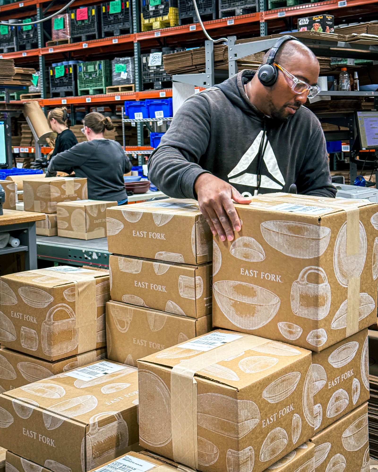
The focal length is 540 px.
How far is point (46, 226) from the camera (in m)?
3.281
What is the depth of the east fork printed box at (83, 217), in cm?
318.4
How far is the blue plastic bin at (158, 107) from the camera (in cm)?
674.2
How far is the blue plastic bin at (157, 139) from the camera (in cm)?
668.8
